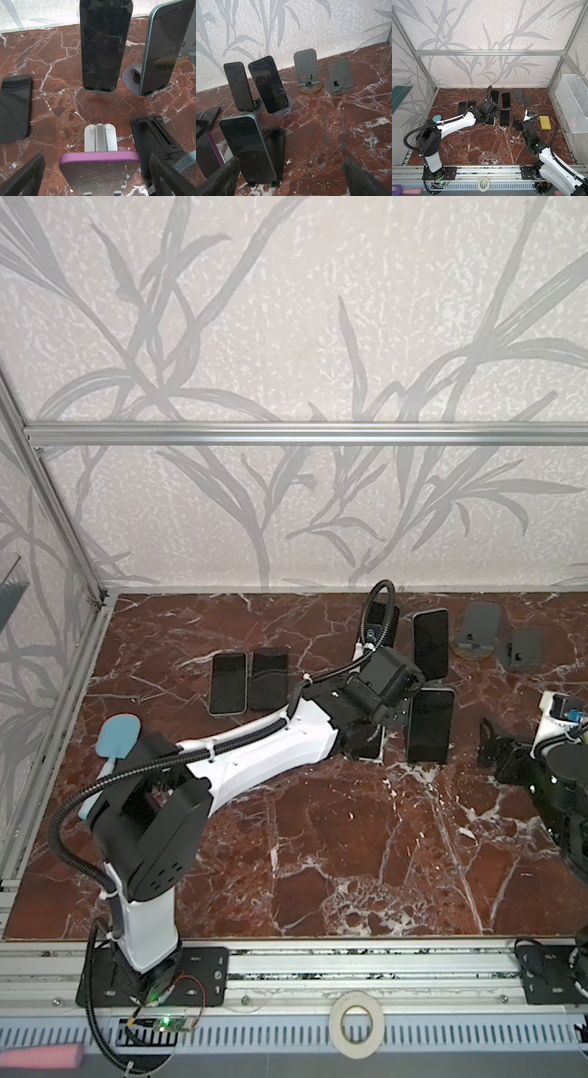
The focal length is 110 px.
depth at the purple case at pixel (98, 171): 10 cm
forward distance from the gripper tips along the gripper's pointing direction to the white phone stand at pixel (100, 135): 9 cm
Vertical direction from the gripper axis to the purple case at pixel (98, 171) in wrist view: Down
